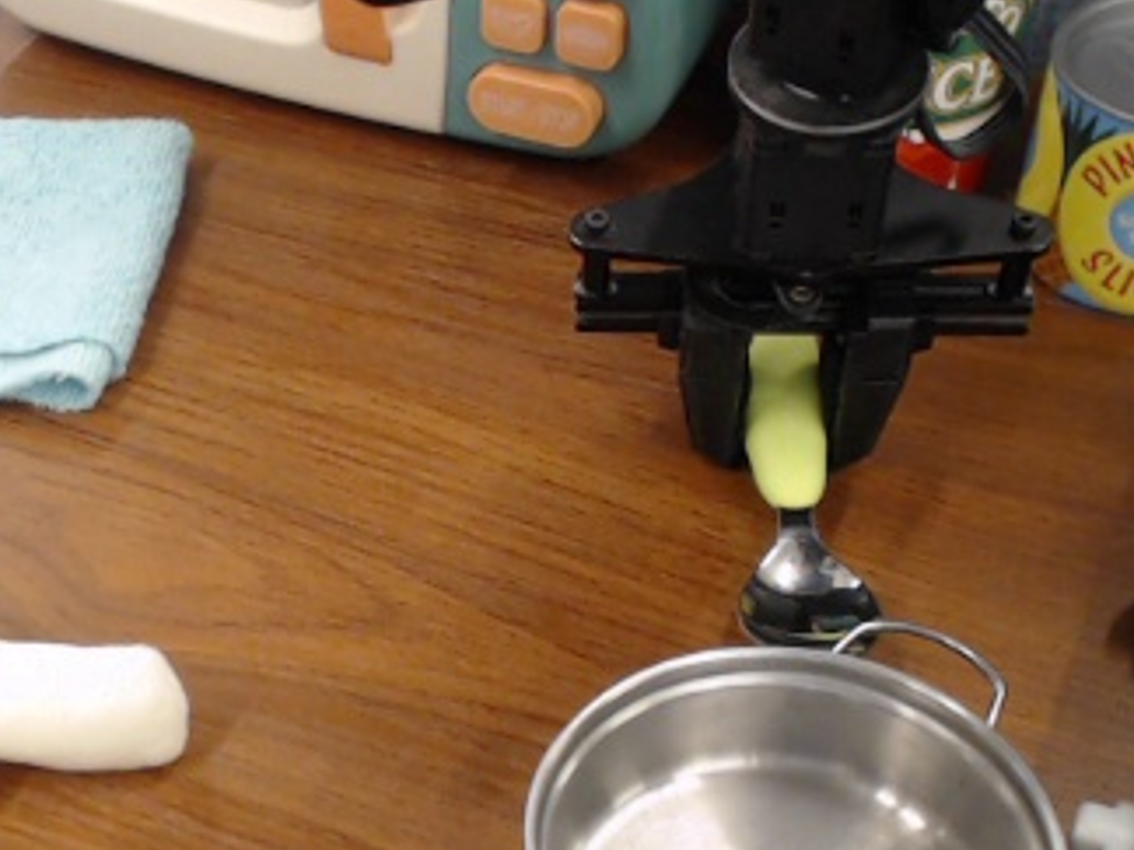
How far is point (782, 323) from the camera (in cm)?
48.1
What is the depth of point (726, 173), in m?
0.476
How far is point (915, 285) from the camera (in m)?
0.468
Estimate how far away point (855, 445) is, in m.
0.501
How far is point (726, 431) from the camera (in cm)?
50.0
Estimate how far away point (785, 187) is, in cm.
44.0
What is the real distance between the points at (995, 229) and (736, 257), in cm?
5.6
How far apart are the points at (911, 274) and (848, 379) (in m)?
0.034
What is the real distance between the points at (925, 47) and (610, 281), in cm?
9.3
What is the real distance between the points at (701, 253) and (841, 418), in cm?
6.9
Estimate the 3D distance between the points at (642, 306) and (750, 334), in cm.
2.5
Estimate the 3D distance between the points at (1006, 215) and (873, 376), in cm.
4.5
